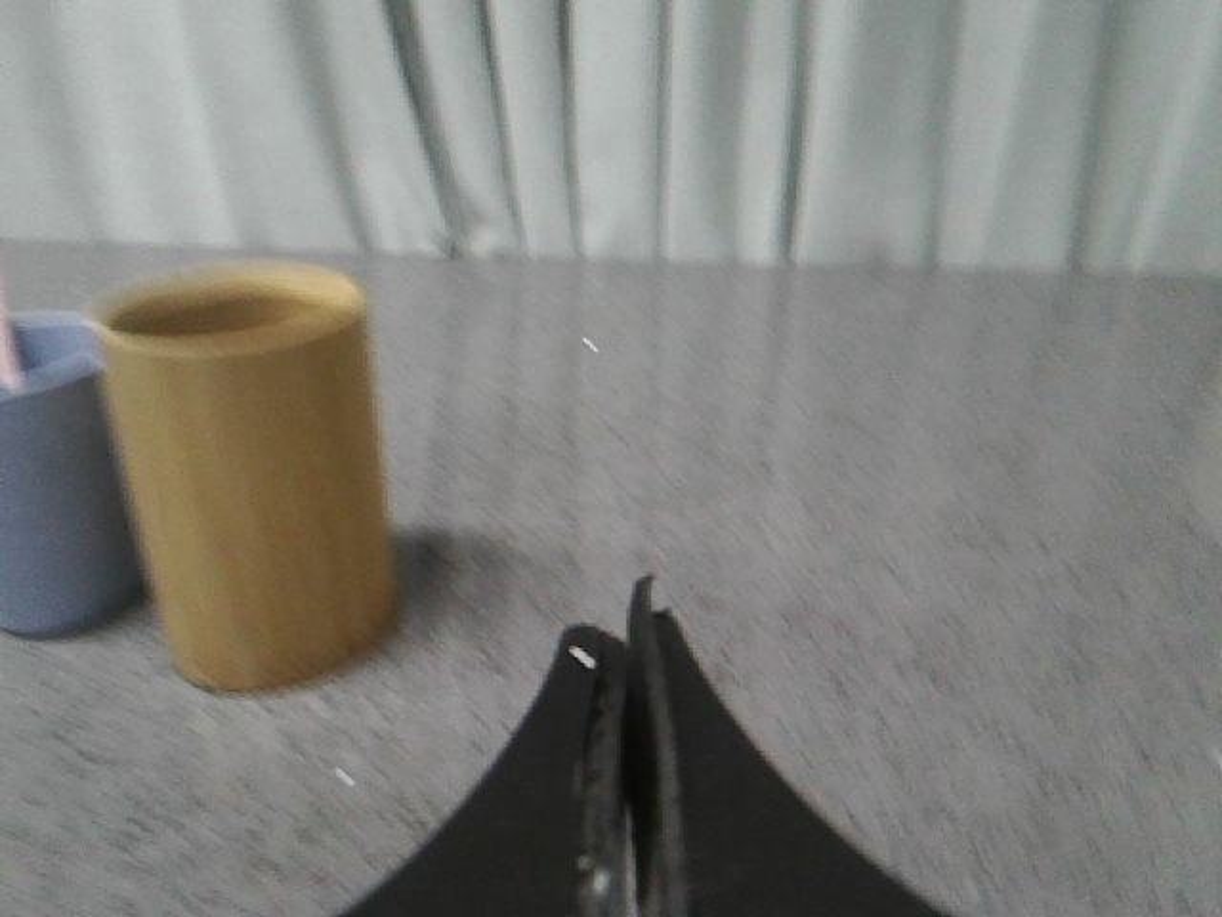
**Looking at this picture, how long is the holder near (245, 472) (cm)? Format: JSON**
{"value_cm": 14.7}

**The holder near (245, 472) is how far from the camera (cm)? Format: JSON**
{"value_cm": 28.2}

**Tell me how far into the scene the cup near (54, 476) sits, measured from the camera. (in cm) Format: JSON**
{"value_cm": 32.0}

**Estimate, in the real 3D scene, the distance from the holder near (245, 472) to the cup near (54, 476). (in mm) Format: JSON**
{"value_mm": 87}

